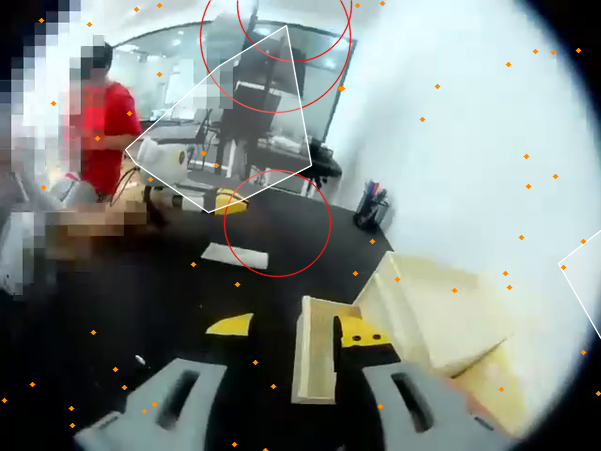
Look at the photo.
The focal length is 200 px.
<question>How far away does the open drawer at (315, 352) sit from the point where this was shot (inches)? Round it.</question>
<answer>8</answer>
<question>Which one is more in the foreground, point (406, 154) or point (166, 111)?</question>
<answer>point (406, 154)</answer>
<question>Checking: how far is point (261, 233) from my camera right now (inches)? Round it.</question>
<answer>17</answer>
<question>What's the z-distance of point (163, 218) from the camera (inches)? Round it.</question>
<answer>14</answer>
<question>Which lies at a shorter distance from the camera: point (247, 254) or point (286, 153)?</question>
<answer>point (247, 254)</answer>
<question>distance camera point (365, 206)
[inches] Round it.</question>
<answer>23</answer>
